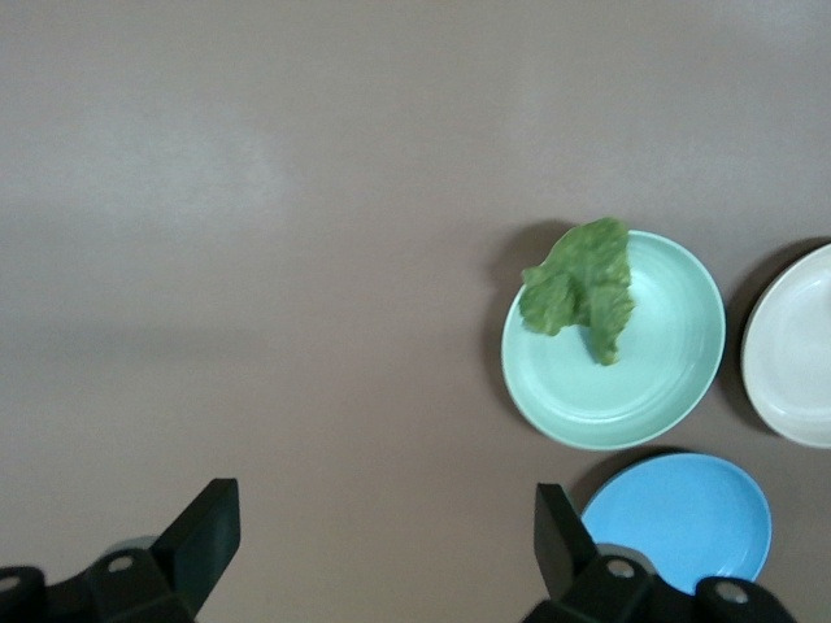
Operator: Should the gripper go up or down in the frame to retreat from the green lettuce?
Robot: Down.
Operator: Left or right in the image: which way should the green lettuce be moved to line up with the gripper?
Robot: Left.
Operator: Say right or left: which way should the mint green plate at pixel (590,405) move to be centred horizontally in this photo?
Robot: Left.
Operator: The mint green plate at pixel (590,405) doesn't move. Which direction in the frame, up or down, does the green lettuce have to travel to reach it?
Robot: Down.
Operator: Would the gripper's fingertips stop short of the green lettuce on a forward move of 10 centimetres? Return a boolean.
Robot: True
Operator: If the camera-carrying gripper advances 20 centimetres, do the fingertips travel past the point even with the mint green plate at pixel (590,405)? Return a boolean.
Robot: False
